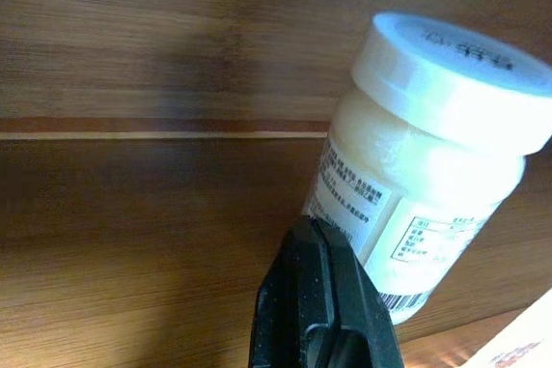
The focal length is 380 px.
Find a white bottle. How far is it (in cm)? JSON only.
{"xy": [449, 108], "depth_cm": 8.6}
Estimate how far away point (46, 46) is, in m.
0.183
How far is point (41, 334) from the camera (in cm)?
12.8
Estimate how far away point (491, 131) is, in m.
0.092
